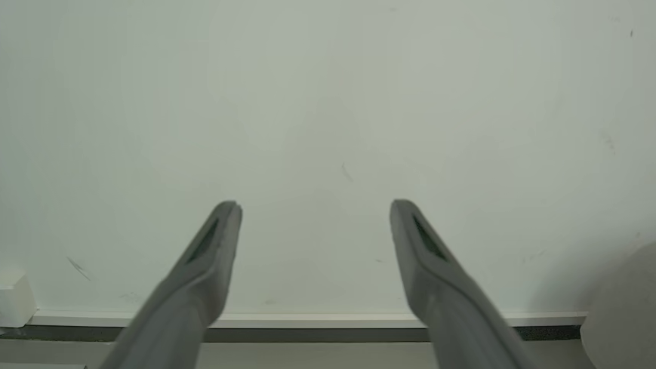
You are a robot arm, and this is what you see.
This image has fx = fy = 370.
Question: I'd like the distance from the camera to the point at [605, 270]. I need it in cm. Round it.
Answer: Around 72 centimetres.

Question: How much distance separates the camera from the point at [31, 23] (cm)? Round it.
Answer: It's 47 centimetres away.

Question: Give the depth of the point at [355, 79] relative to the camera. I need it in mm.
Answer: Around 536 millimetres.

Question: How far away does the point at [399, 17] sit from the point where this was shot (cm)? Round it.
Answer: Around 51 centimetres.

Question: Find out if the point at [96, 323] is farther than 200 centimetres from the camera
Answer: Nope

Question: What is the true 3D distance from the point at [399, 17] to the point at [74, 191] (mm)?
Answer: Looks like 569 millimetres.

